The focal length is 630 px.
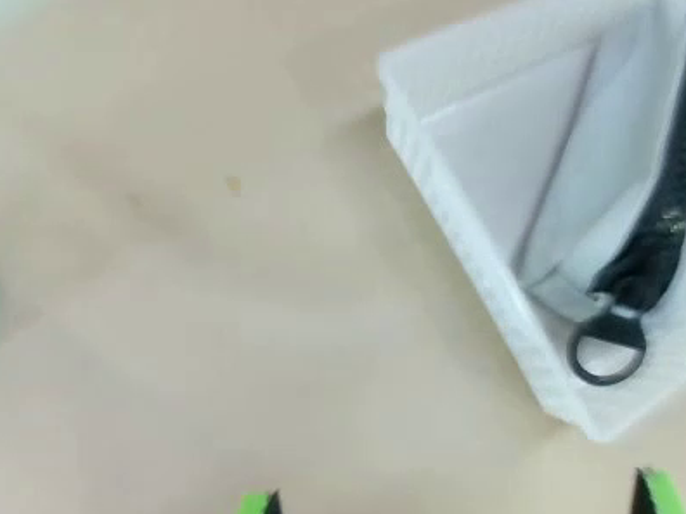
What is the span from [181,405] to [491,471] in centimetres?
18.1

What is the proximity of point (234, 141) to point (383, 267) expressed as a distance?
117 mm

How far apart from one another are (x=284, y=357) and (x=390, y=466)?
0.280 feet

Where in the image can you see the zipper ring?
(607,355)

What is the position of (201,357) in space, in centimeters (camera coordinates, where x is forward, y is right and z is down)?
(34.3, -8.0, 5.5)

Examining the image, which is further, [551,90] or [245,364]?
[551,90]

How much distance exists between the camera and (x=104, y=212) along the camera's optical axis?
0.356m

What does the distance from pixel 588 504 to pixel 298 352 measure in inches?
7.80

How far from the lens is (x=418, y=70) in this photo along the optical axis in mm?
328

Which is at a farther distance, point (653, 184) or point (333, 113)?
point (333, 113)

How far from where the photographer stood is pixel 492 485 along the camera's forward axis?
0.339 m

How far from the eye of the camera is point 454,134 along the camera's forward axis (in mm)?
380

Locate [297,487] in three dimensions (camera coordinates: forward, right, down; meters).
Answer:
(0.331, -0.027, 0.127)

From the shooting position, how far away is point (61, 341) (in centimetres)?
33.8

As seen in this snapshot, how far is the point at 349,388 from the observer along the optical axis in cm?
34.5

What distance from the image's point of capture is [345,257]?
0.360m

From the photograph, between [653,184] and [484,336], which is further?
[484,336]

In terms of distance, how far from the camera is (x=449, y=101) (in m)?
0.380
